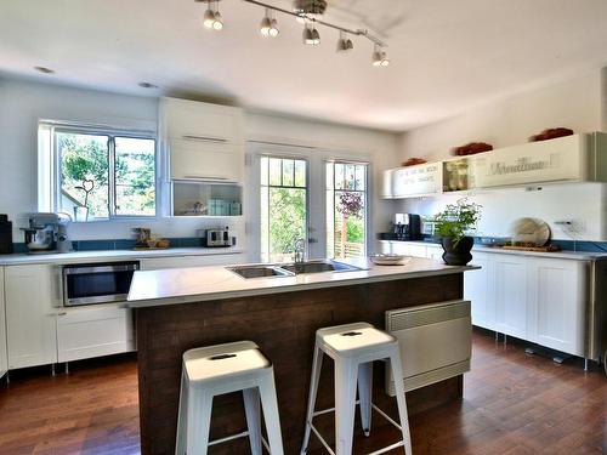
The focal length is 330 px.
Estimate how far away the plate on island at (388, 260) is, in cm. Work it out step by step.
Edges: (371, 260), (409, 260)
Actual span ≈ 27.1 cm
Span in pixels = 409 - 371 = 38 px
Depth = focal length · actual span / span in pixels = 330 · 27.1 / 38 = 235.3 cm
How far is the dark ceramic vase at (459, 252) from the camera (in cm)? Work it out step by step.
Edges: (441, 244), (473, 244)
Actual span ≈ 21.6 cm
Span in pixels = 473 - 441 = 32 px
Depth = focal length · actual span / span in pixels = 330 · 21.6 / 32 = 222.8 cm
